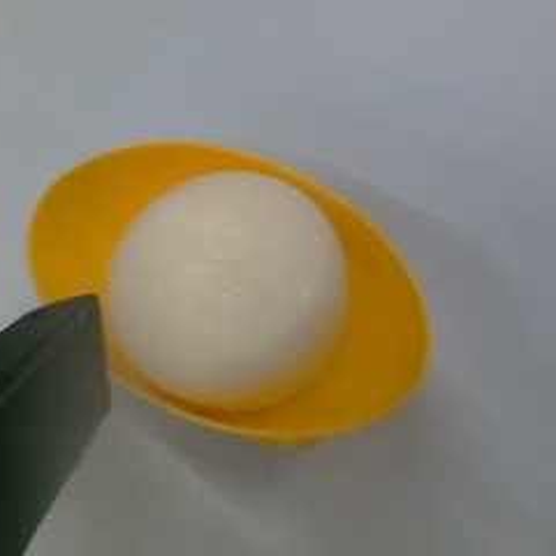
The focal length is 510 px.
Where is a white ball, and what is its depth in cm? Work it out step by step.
Location: (228, 267)
Edges: (227, 172), (227, 408)
Size in the image = 408 - 172 = 236 px
True size ~ 6.7 cm
Distance = focal length * true size / size in the image = 510 * 6.7 / 236 = 14.5 cm
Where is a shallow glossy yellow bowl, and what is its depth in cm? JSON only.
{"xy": [89, 207], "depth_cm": 16.5}
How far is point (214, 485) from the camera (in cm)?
17.1
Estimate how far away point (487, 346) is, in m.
0.17
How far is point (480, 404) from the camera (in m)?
0.17
